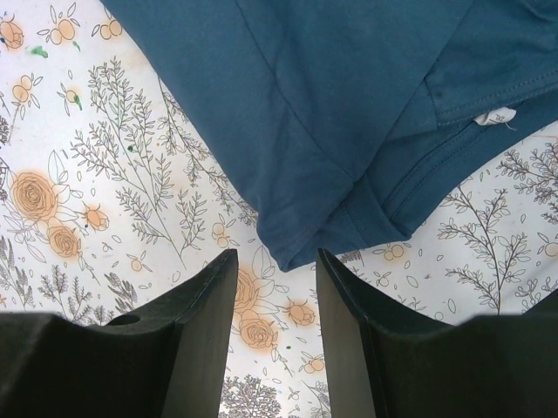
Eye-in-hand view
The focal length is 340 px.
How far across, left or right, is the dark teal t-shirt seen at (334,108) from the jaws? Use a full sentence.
The lateral move that lines the hand up with the dark teal t-shirt is 3.3cm to the right.
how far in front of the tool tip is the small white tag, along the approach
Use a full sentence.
In the gripper's forward direction, the gap from the tips to the small white tag measures 8.0cm.
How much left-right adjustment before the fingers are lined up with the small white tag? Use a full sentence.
In the left-right direction, the small white tag is displaced from the claw by 12.4cm to the right.
